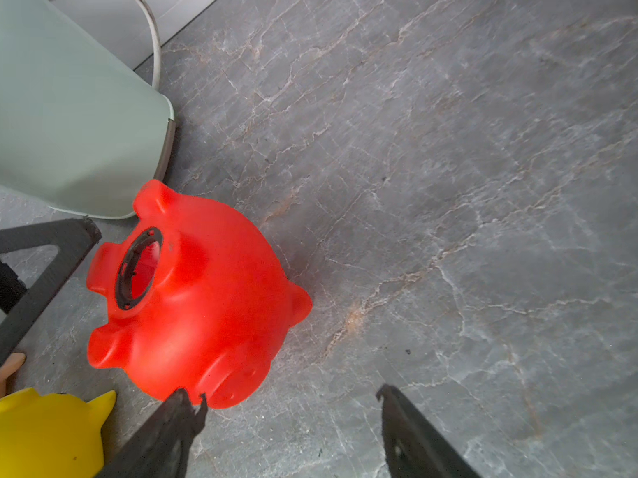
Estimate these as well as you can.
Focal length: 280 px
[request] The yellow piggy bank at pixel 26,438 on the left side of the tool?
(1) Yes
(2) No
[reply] (1)
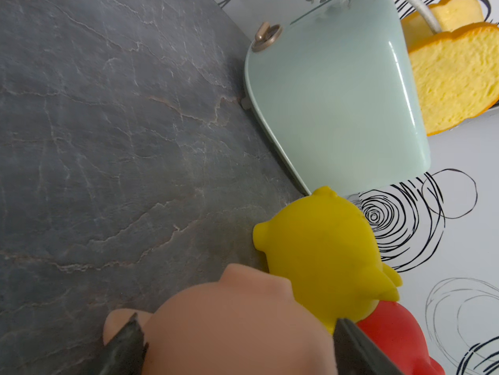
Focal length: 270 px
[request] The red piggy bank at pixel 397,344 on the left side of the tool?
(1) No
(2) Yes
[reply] (1)
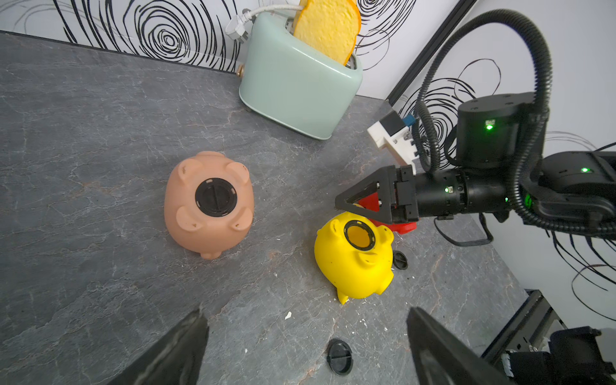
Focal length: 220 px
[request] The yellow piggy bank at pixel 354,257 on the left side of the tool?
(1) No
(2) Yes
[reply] (1)
